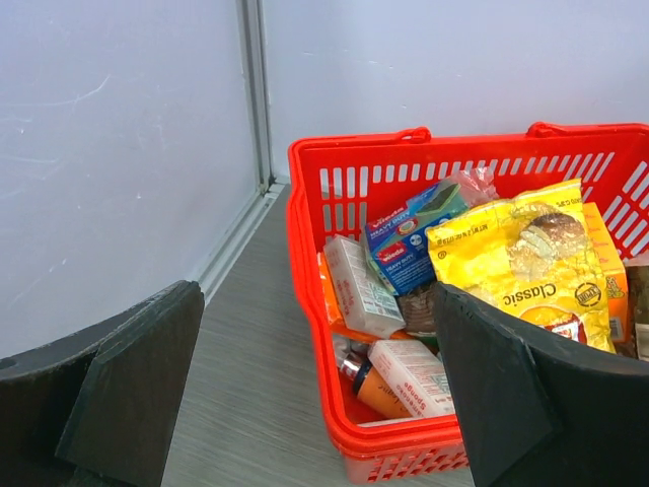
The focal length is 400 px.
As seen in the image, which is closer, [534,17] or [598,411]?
[598,411]

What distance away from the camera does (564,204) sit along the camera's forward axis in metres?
0.385

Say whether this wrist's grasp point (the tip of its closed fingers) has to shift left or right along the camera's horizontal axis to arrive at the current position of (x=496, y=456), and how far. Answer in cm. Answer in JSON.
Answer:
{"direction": "right", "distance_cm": 4.6}

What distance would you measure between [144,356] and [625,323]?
18.80 inches

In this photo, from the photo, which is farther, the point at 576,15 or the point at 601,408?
the point at 576,15

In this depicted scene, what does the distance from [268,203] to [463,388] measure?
65.9 cm

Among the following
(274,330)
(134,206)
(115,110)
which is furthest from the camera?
(274,330)

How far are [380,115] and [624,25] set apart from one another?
32.5 cm

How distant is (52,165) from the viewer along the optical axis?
1.160 ft

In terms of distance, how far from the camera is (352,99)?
2.123 feet

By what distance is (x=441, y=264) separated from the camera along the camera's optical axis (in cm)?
37.6

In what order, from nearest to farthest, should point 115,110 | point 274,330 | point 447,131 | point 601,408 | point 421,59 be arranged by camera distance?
point 601,408 < point 115,110 < point 274,330 < point 421,59 < point 447,131

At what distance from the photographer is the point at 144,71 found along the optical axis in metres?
0.431

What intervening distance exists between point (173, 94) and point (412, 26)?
333 mm

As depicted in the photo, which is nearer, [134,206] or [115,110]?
[115,110]

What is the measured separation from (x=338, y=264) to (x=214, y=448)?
0.243 metres

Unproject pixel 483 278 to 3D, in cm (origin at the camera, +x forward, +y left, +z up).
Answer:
(38.4, -15.2, -3.2)

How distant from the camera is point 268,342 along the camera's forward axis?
522mm

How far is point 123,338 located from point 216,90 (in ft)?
1.792

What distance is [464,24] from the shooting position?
1.722 feet

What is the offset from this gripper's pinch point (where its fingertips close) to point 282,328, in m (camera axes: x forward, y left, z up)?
(0.389, 0.055, -0.093)

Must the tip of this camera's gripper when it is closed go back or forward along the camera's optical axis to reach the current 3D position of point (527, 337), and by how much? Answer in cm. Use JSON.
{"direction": "back", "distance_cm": 5.8}

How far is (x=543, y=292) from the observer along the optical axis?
0.389 m

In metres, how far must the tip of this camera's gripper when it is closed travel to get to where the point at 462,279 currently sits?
0.266

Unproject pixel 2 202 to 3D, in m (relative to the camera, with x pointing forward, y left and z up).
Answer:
(0.320, 0.262, 0.035)

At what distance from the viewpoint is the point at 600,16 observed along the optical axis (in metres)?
0.475

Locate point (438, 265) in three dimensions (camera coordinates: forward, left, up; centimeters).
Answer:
(37.5, -10.6, -1.8)
